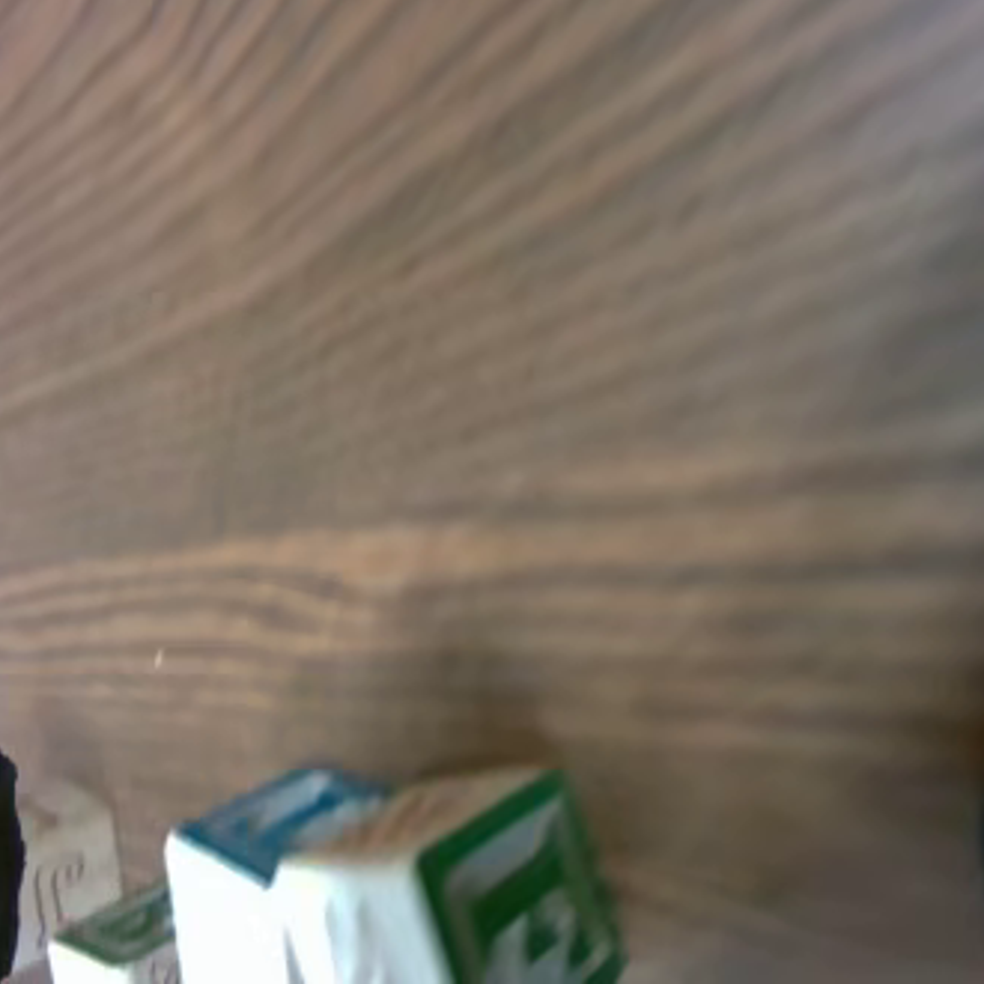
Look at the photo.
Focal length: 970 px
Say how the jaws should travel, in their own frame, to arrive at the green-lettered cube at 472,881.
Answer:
Left 0.7 cm / down 3.0 cm / forward 1.6 cm.
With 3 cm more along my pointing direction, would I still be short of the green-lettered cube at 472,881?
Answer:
No.
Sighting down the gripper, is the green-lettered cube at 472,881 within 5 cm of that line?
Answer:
Yes.
